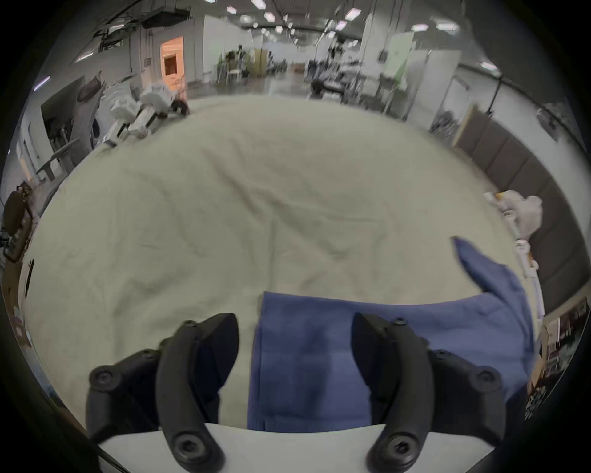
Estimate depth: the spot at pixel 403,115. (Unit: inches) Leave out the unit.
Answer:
95.1
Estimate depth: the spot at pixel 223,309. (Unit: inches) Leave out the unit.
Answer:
5.1
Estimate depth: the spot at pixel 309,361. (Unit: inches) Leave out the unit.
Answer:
4.3
